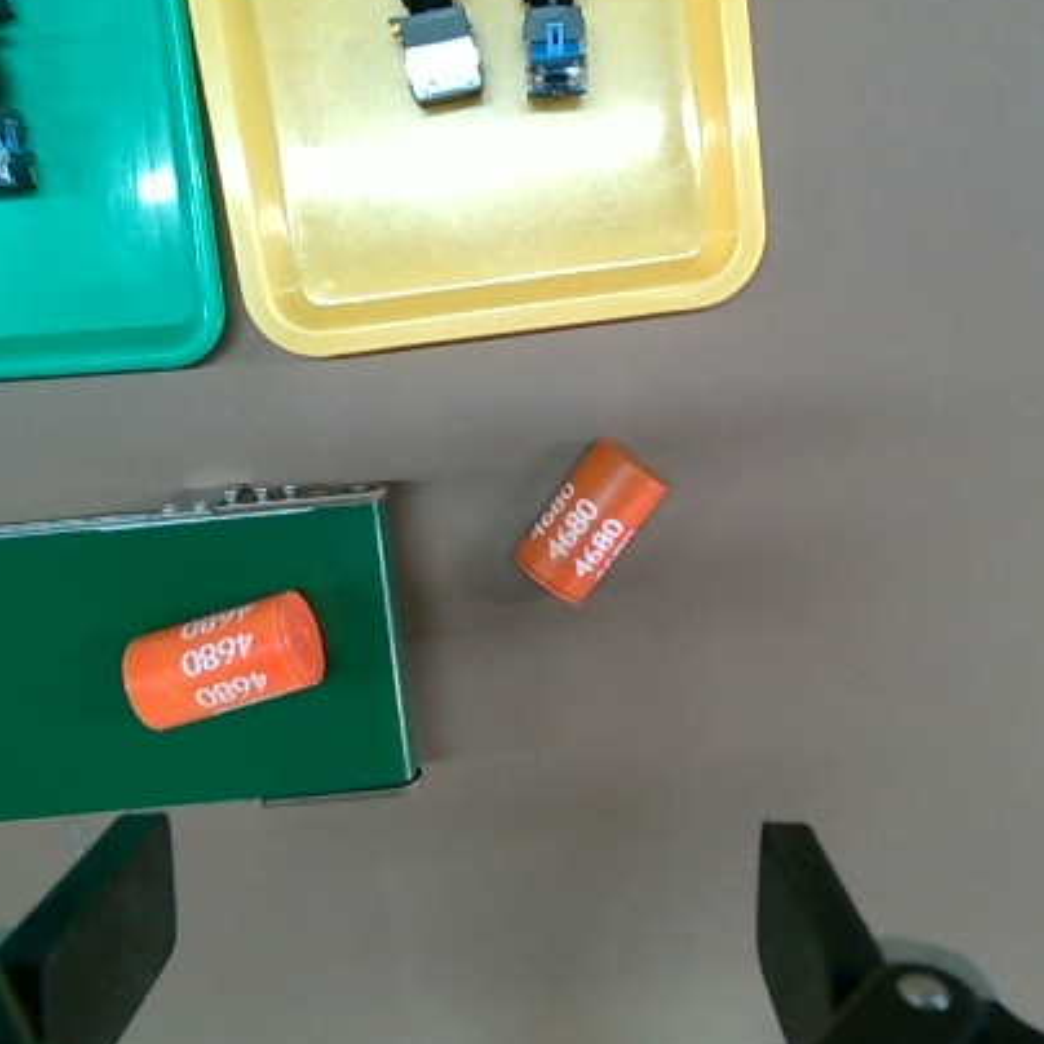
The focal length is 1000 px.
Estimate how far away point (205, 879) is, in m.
0.598
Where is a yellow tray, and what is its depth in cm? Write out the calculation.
Pixel: (394, 226)
Edges: (209, 110), (749, 61)
Size in the image = sqrt((749 - 209)**2 + (110 - 61)**2) = 542 px
Physical size ~ 26.4 cm
Depth = focal length * physical size / size in the image = 1000 * 26.4 / 542 = 48.7 cm
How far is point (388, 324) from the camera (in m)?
0.511
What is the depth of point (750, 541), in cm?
56.3
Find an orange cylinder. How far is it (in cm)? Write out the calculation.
Pixel: (257, 652)
Edges: (128, 690), (319, 633)
Size in the image = sqrt((319 - 128)**2 + (690 - 633)**2) = 199 px
Physical size ~ 9.4 cm
Depth = focal length * physical size / size in the image = 1000 * 9.4 / 199 = 47.2 cm
